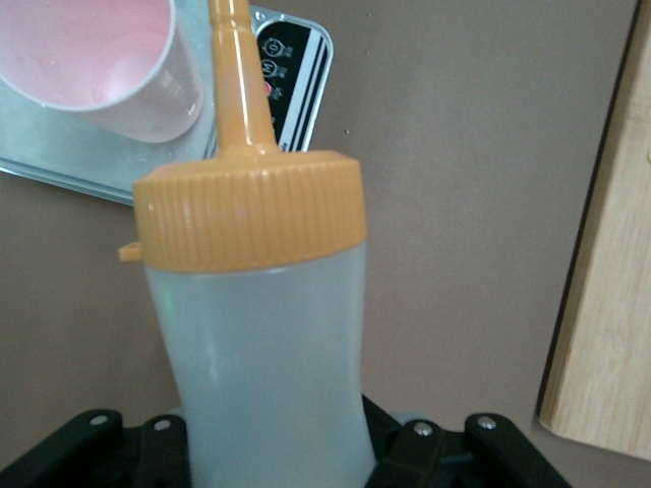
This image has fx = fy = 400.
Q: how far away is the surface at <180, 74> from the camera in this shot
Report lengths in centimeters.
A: 18.3 centimeters
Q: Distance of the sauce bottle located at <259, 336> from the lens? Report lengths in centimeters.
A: 7.4 centimeters
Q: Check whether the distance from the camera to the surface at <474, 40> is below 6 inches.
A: no
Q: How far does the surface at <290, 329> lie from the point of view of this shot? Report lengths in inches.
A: 3.0 inches
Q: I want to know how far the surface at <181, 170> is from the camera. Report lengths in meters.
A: 0.072 meters
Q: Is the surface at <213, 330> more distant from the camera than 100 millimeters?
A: no
